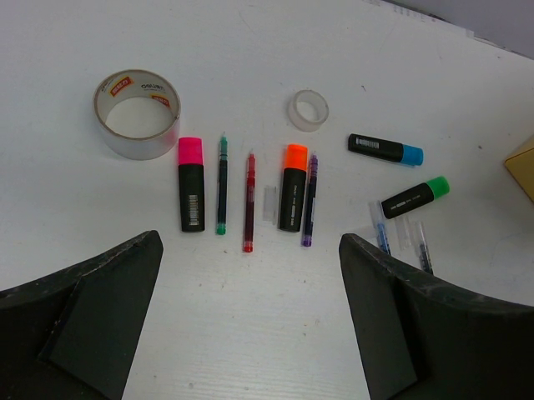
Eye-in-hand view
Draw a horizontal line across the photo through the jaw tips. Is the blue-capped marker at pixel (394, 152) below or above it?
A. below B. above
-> B.
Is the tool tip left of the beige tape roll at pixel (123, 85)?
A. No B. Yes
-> A.
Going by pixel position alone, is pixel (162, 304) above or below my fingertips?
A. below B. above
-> A.
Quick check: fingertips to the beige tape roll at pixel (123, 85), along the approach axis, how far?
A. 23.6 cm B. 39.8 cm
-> A.
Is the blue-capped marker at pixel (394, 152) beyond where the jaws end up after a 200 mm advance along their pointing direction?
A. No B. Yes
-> B.
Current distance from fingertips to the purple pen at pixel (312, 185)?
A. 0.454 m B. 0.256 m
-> B.
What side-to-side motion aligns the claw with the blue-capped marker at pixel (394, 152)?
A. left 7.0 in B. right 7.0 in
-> B.
